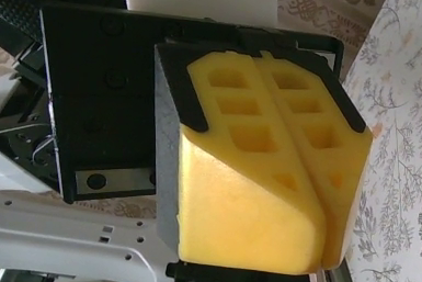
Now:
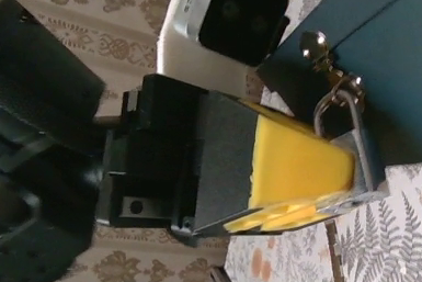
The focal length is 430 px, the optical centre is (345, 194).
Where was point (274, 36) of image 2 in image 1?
out of view
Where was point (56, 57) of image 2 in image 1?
moved
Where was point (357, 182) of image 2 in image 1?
moved
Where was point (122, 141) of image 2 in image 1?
moved
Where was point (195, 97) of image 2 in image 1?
moved
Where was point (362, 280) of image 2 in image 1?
out of view
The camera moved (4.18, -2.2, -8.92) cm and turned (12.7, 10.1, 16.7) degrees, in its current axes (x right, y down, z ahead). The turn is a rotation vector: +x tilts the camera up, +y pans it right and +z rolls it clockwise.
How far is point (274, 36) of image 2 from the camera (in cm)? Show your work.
Same point in image 1: out of view, so can't triangulate
Depth by eye ≈ 21.8 cm
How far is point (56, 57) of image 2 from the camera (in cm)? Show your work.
Same point in image 1: it moved, so can't triangulate
Depth by eye ≈ 21.0 cm
